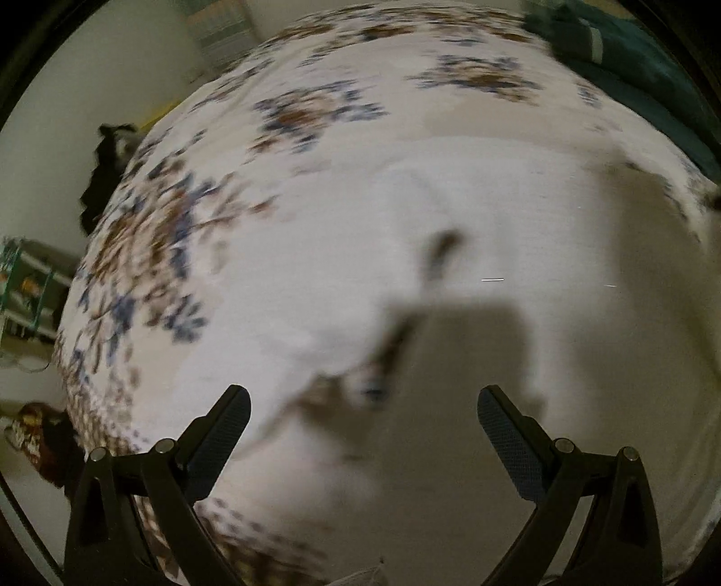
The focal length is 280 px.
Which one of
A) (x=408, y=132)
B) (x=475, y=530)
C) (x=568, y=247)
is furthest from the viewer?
(x=408, y=132)

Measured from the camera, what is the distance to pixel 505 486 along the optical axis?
0.512ft

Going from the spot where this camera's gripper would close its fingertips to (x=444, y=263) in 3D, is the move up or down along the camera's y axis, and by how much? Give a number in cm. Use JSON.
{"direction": "up", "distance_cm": 6.9}

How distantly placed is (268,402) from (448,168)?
285 mm

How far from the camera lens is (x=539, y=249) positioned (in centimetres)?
21.5

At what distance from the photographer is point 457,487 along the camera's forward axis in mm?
163

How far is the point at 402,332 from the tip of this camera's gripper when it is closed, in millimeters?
86

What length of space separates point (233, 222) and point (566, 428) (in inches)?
15.54

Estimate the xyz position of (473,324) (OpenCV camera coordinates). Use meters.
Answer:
(0.083, 0.016, 0.204)

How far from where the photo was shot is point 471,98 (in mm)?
317

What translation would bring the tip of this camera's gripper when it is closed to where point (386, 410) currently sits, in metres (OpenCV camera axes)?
(0.014, 0.044, 0.063)

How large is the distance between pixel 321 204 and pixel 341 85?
28.9 cm

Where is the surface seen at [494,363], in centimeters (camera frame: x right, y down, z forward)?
(9.7, 4.5, 19.1)

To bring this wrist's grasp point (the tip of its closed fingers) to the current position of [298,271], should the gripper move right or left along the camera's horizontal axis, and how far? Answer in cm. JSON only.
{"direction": "left", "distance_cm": 6.4}

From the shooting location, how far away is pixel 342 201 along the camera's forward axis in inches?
10.38

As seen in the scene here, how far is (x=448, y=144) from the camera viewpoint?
27.4cm

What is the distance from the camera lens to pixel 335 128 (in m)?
0.31

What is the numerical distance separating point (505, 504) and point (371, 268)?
0.741ft

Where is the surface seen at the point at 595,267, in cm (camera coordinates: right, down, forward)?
(22.3, -3.5, 20.0)

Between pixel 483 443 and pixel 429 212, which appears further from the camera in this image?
pixel 429 212

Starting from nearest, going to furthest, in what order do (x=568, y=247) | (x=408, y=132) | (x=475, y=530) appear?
(x=475, y=530) → (x=568, y=247) → (x=408, y=132)

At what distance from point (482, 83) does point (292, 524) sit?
64.6 centimetres

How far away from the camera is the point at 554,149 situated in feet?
0.85

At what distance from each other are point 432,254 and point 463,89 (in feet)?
1.11

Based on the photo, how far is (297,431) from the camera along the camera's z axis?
0.20 metres

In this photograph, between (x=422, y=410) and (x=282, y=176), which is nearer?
(x=422, y=410)

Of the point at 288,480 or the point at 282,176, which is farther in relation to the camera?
the point at 282,176
